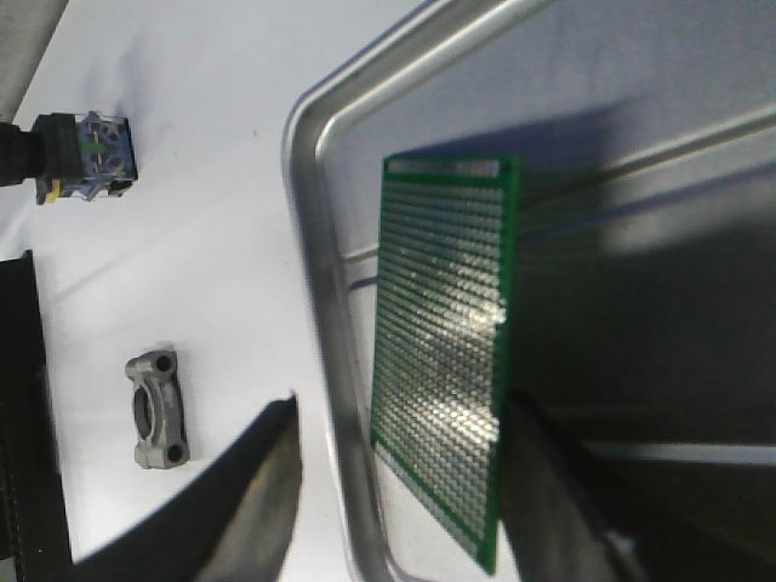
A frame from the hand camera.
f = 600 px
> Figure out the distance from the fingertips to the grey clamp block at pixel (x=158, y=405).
7.4 inches
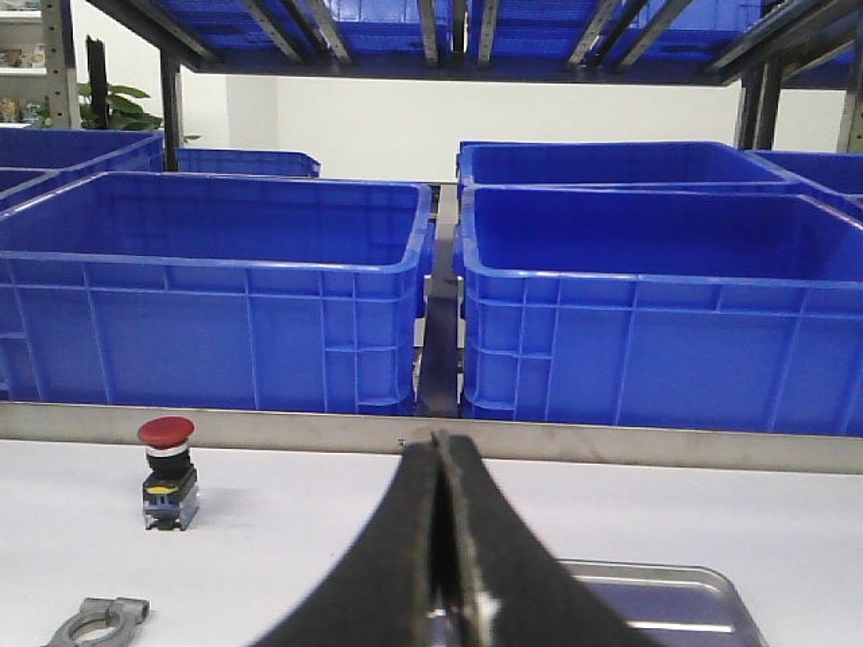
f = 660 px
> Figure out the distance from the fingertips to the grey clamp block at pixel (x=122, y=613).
14.0 inches
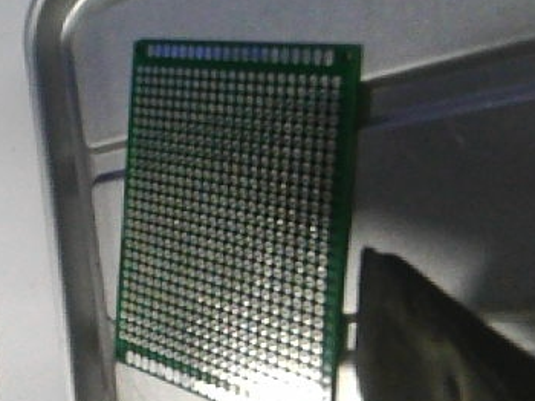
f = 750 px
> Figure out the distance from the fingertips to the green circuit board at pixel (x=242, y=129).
2.2 inches
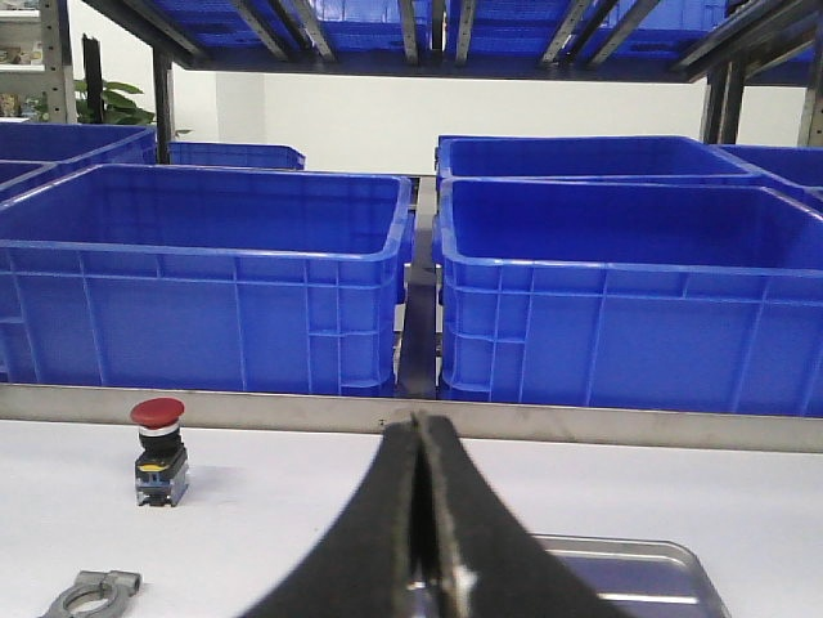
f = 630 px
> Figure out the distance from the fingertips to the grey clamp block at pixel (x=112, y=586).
14.1 inches
